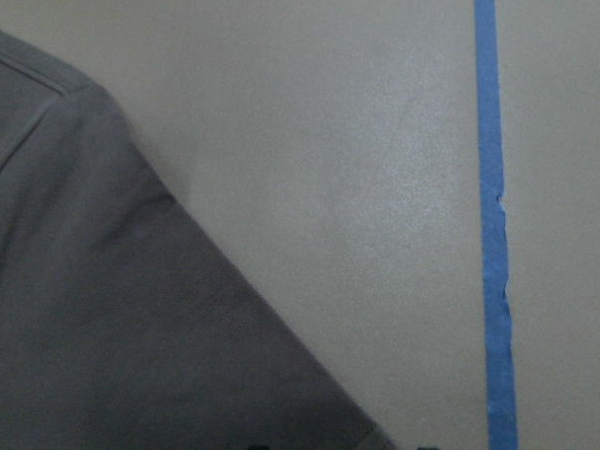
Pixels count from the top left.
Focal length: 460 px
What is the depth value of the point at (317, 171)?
19.8 centimetres.

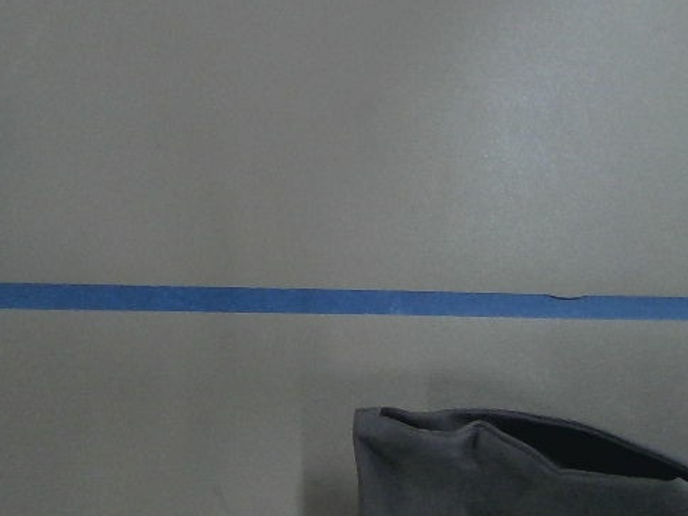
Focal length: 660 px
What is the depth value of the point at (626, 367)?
26.7 centimetres.

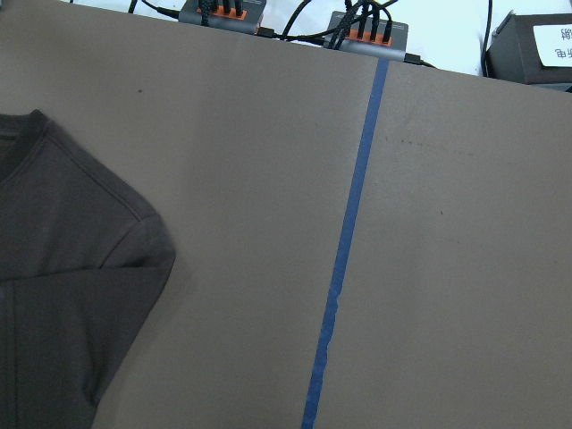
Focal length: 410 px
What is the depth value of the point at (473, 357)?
33.0 centimetres.

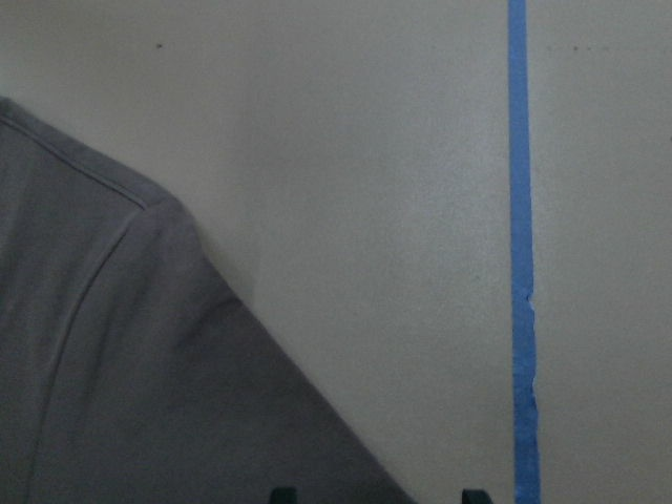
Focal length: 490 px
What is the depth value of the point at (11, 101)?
29.7 centimetres.

